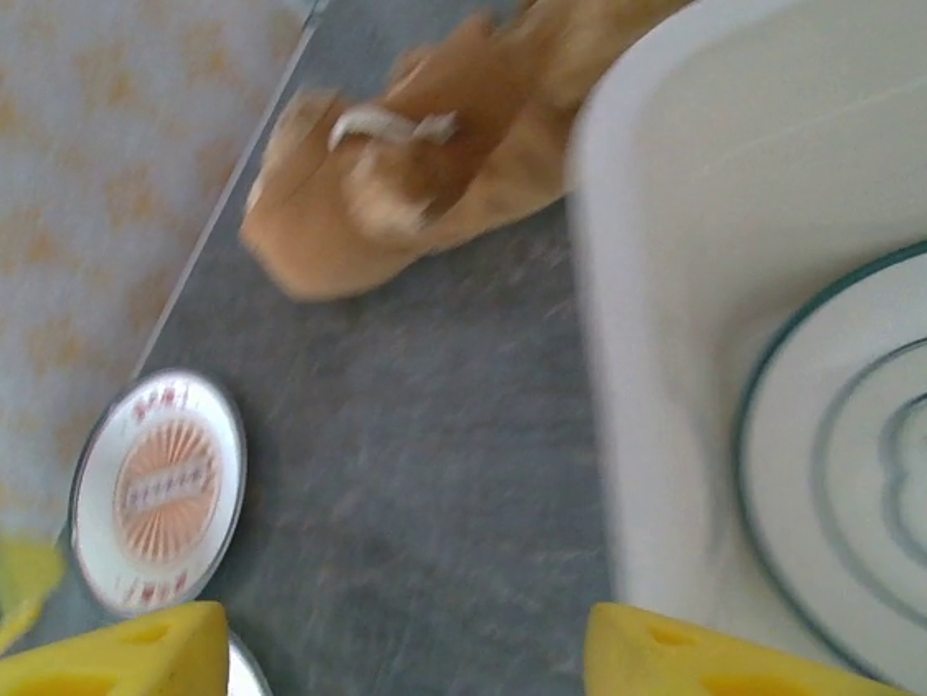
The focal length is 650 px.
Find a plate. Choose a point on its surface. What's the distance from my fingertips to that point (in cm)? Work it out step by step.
Where the fingertips would meet: pixel (408, 633), depth ≈ 9.3 cm
Plate: pixel (833, 413), depth ≈ 24.8 cm
Ahead = object depth - fingertip depth = 24.8 - 9.3 = 15.5 cm
Right of the fingertips ≈ 16.6 cm
Down from the fingertips ≈ -2.6 cm
Straight-line distance = √(ahead² + right² + down²) = √(15.5² + 16.6² + (-2.6)²) = 22.9 cm
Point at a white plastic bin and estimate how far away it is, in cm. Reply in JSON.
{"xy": [749, 164], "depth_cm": 20.5}
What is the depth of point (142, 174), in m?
0.55
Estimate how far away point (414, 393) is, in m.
0.39
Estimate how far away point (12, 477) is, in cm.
55.4
